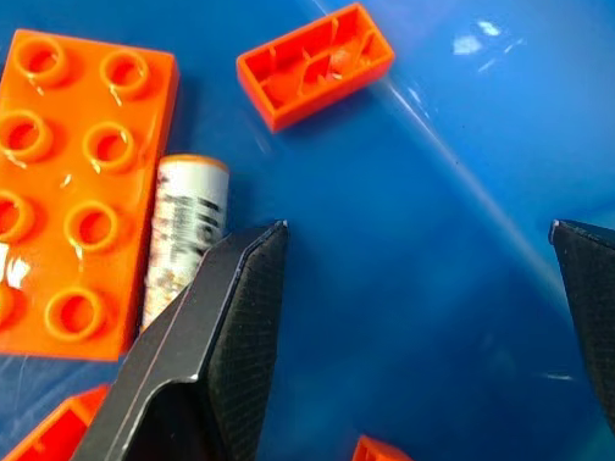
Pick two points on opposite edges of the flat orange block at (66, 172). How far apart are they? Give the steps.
Physical size ≈ 6.2 cm
Endpoints: (35, 355), (89, 40)
Apparent size = √((89 - 35)² + (355 - 40)²) = 320 px
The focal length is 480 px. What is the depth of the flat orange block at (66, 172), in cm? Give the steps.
Distance from the camera = focal length · physical size / apparent size = 480 · 6.2 / 320 = 9.3 cm
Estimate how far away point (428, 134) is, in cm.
12.3
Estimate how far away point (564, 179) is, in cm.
11.0
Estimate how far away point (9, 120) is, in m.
0.091
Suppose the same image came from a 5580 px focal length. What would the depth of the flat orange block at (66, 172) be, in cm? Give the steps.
Distance from the camera = focal length · physical size / apparent size = 5580 · 6.2 / 320 = 108.1 cm
